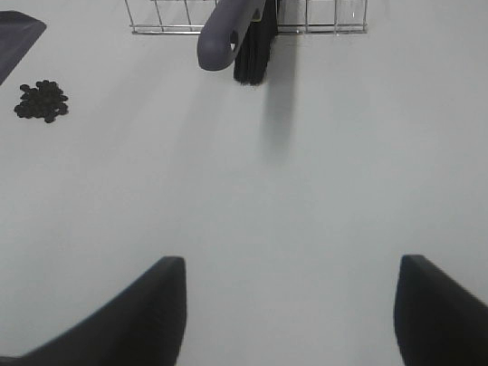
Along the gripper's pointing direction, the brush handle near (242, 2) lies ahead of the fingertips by 30 cm.
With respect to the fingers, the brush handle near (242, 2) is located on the left.
